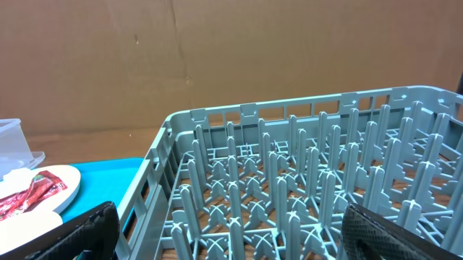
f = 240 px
tool-frame planar end effector move to the round white plate at x=24, y=227 ... 0.268 m to the left, then 0.172 m down
remaining stroke from the fingertips to the round white plate at x=24, y=227 ... 0.149 m
